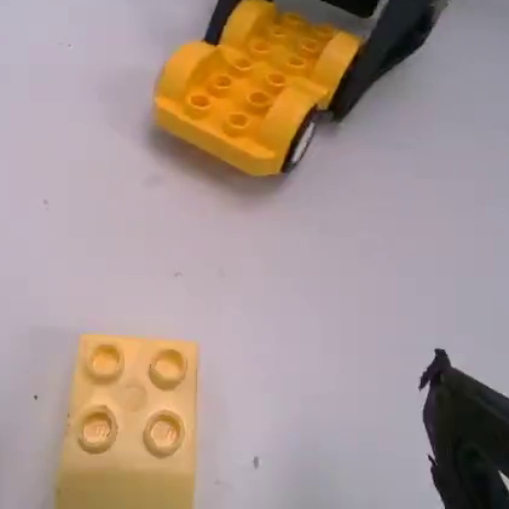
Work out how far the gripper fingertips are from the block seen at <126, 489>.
~3.3 cm
